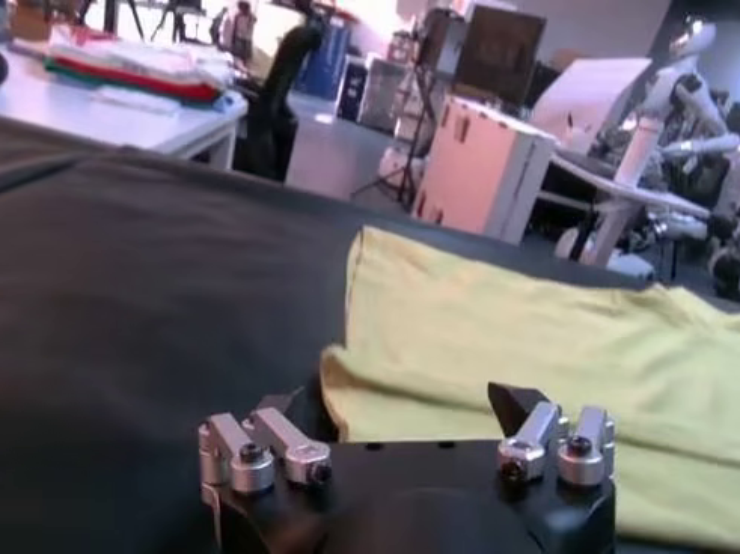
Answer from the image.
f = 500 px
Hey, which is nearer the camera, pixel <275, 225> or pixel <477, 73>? Pixel <275, 225>.
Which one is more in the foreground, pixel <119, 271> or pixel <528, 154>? Pixel <119, 271>.
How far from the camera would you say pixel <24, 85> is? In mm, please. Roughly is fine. 727 mm.
